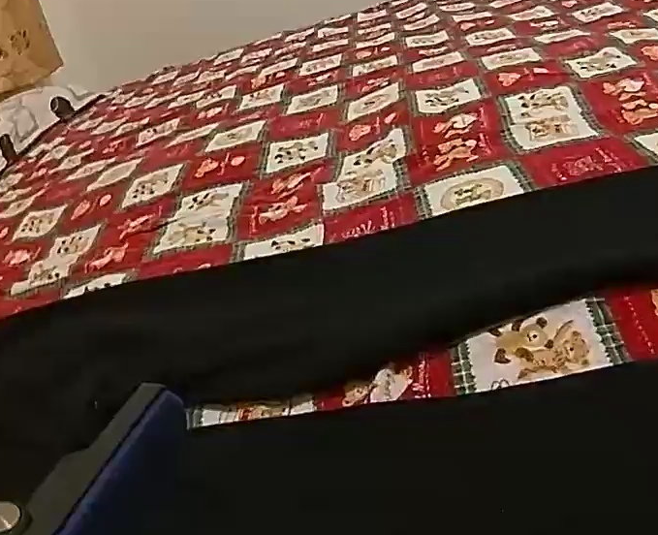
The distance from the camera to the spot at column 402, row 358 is 0.346 m.
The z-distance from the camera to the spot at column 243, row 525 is 0.275 m.
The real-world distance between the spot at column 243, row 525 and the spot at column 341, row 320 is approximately 0.149 m.
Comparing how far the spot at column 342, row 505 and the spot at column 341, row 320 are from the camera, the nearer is the spot at column 342, row 505.
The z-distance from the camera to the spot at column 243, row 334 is 0.398 m.
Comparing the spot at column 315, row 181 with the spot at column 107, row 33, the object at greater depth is the spot at column 107, row 33.
